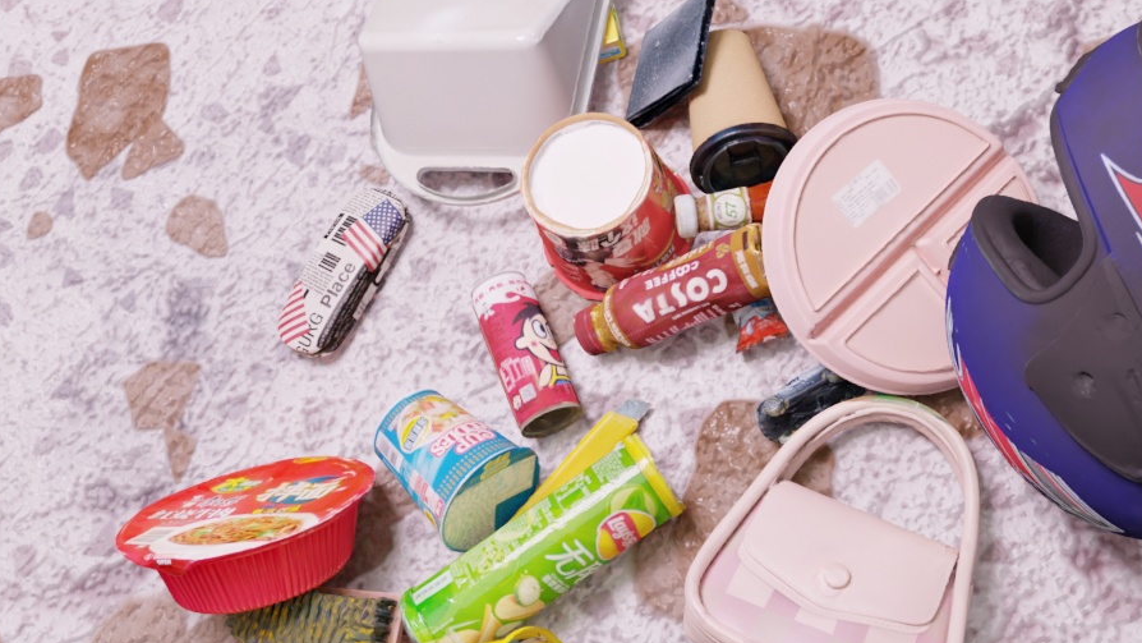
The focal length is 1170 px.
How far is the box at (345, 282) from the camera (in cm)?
103.5
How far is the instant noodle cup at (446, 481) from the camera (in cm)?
92.4
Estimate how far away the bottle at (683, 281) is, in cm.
93.1
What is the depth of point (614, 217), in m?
0.909
